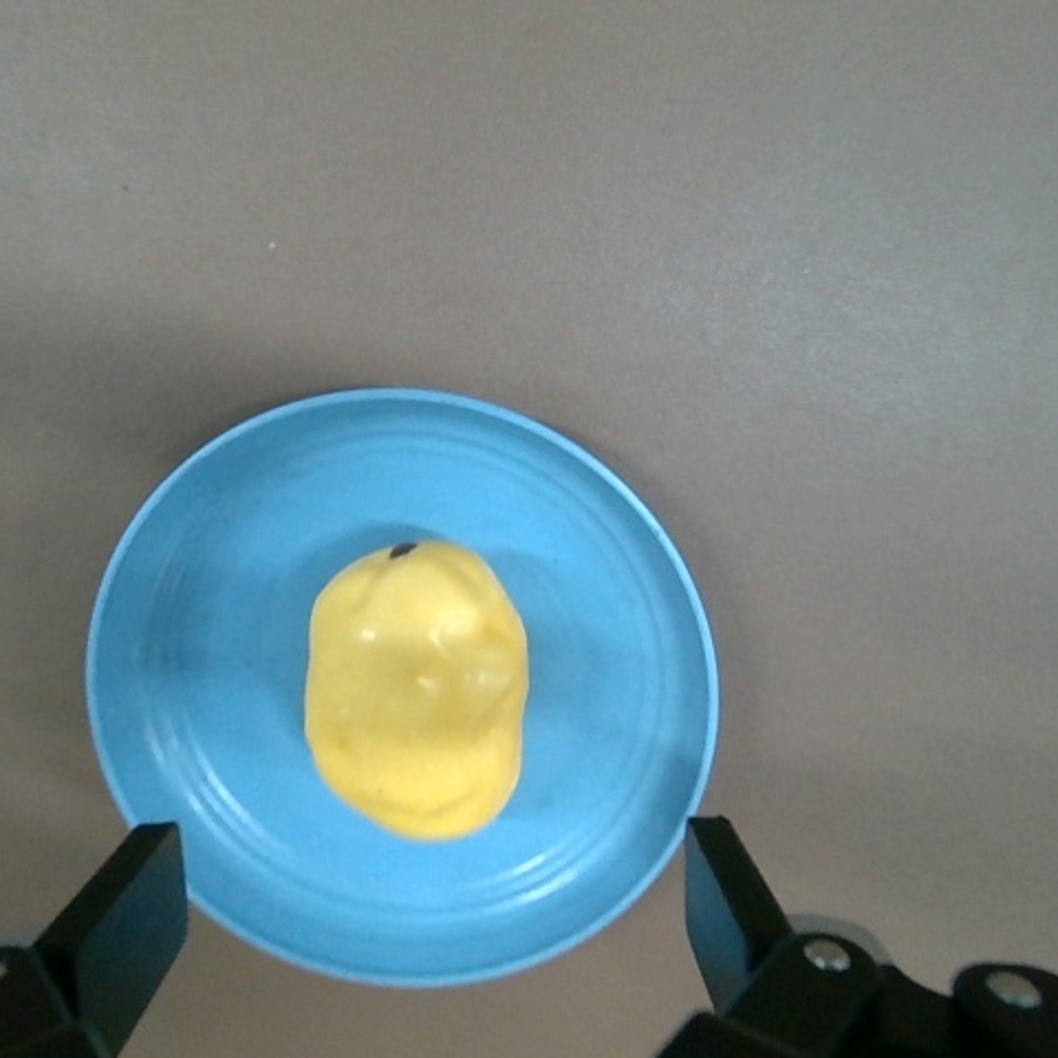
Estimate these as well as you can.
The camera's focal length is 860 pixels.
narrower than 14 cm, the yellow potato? yes
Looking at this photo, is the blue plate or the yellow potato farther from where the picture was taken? blue plate
